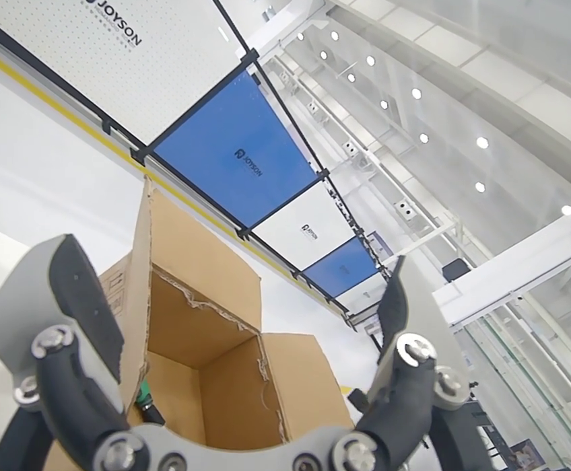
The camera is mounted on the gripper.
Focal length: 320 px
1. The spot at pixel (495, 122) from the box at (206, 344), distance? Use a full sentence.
The spot at pixel (495, 122) and the box at (206, 344) sit about 6.99 m from each other.
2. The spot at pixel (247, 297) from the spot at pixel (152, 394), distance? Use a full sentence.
The spot at pixel (247, 297) and the spot at pixel (152, 394) sit about 0.23 m from each other.
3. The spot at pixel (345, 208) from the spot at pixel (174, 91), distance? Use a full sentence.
The spot at pixel (345, 208) and the spot at pixel (174, 91) sit about 2.31 m from each other.
